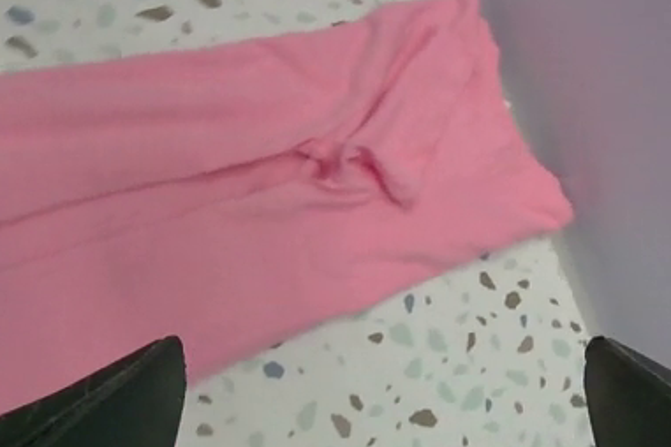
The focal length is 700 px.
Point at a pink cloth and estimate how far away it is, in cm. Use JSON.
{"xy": [16, 227], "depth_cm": 43.1}
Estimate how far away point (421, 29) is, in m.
0.61
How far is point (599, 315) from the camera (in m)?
0.65
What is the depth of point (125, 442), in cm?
11.6
